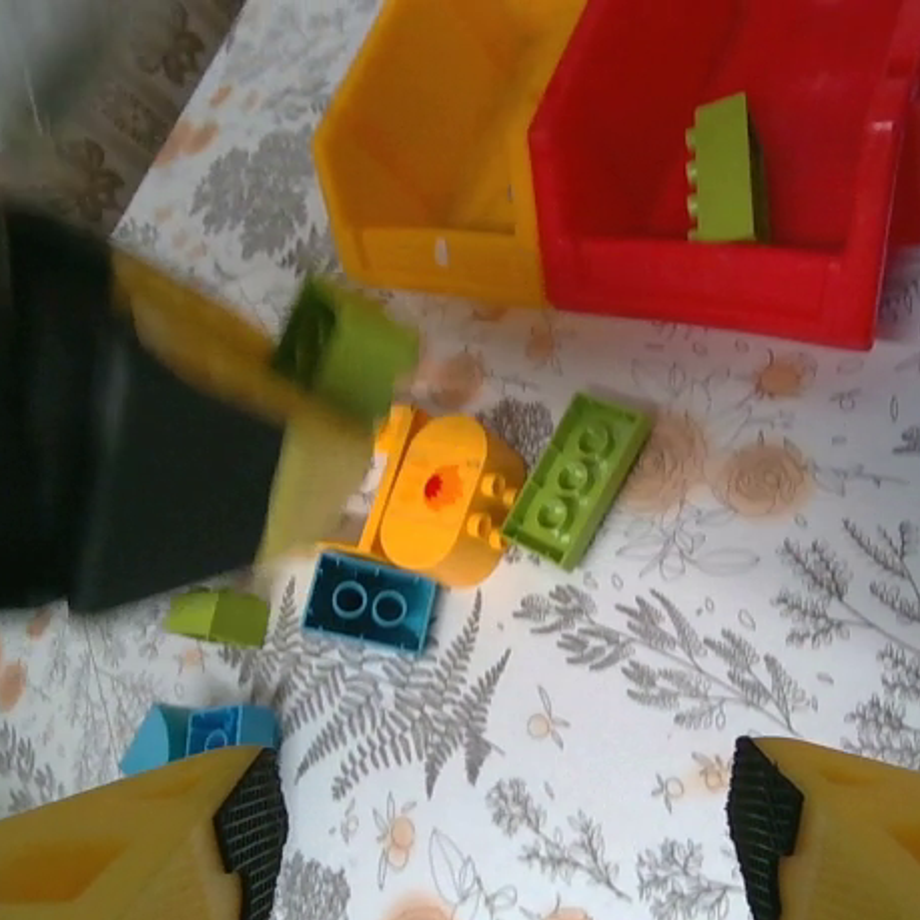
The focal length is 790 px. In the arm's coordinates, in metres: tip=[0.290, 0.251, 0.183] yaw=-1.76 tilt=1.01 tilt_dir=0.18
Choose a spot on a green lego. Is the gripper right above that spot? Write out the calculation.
Green lego: at (576, 478)
Spot straight below the gripper: (802, 830)
Offset right in the picture ≈ -0.058 m
Offset up in the picture ≈ 0.125 m
Picture right, in the arm's axes = (cos(yaw), sin(yaw)) = (cos(-1.76), sin(-1.76)) = (-0.188, -0.982)
Picture up, in the arm's axes = (-sin(yaw), cos(yaw)) = (0.982, -0.188)
Move = offset right × picture right + offset up × picture up = -0.058 × (-0.188, -0.982) + 0.125 × (0.982, -0.188) = (0.134, 0.033) m
Goal = tip + move = (0.290, 0.251) + (0.134, 0.033) = (0.424, 0.284) m
Distance to move = √(0.134² + 0.033²) = 0.138 m
Lined up (within 0.02 m)? 0.138 ≥ 0.02, so no
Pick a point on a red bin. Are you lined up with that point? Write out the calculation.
Red bin: at (712, 283)
Spot straight below the gripper: (802, 830)
Offset right in the picture ≈ 0.011 m (measured in the arm's xy plane; from this camera angle, the point appears left of the landing spot)
Offset up in the picture ≈ 0.163 m
Picture right, in the arm's axes = (cos(yaw), sin(yaw)) = (cos(-1.76), sin(-1.76)) = (-0.188, -0.982)
Picture up, in the arm's axes = (-sin(yaw), cos(yaw)) = (0.982, -0.188)
Move = offset right × picture right + offset up × picture up = 0.011 × (-0.188, -0.982) + 0.163 × (0.982, -0.188) = (0.158, -0.041) m
Goal = tip + move = (0.290, 0.251) + (0.158, -0.041) = (0.448, 0.210) m
Distance to move = √(0.158² + (-0.041)²) = 0.163 m
Lined up (within 0.02 m)? 0.163 ≥ 0.02, so no
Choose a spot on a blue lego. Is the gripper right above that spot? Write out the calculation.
Blue lego: at (371, 598)
Spot straight below the gripper: (802, 830)
Offset right in the picture ≈ -0.145 m
Offset up in the picture ≈ 0.090 m
Picture right, in the arm's axes = (cos(yaw), sin(yaw)) = (cos(-1.76), sin(-1.76)) = (-0.188, -0.982)
Picture up, in the arm's axes = (-sin(yaw), cos(yaw)) = (0.982, -0.188)
Move = offset right × picture right + offset up × picture up = -0.145 × (-0.188, -0.982) + 0.090 × (0.982, -0.188) = (0.116, 0.125) m
Goal = tip + move = (0.290, 0.251) + (0.116, 0.125) = (0.406, 0.376) m
Distance to move = √(0.116² + 0.125²) = 0.171 m
Lined up (within 0.02 m)? 0.171 ≥ 0.02, so no
